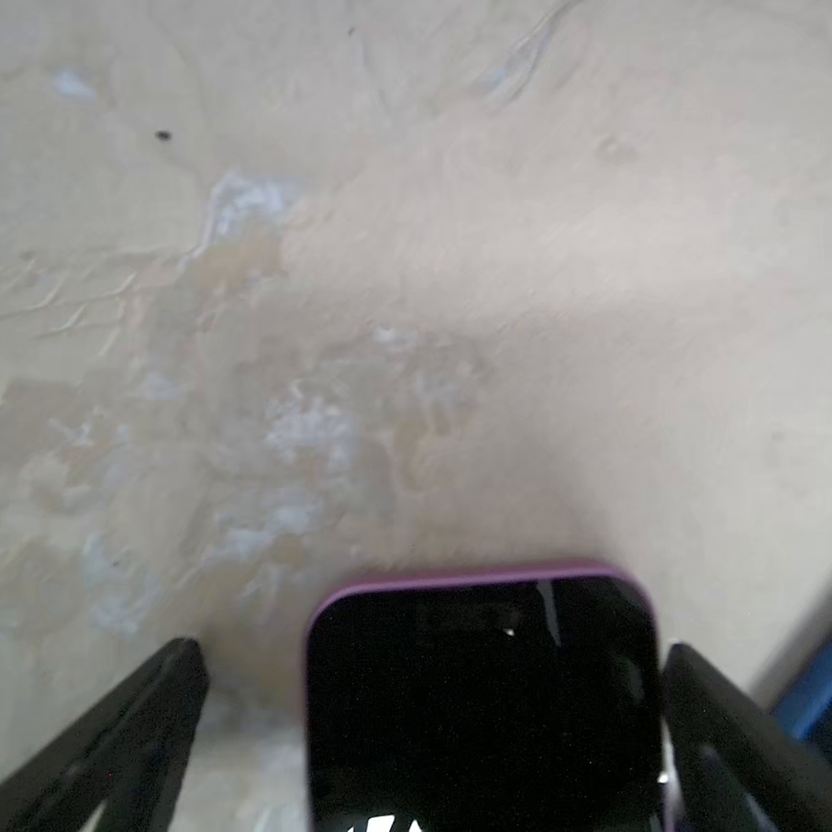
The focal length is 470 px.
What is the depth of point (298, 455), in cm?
9.1
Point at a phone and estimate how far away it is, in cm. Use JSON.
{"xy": [482, 691], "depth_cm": 8.8}
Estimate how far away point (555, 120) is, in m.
0.097
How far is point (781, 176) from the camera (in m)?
0.099
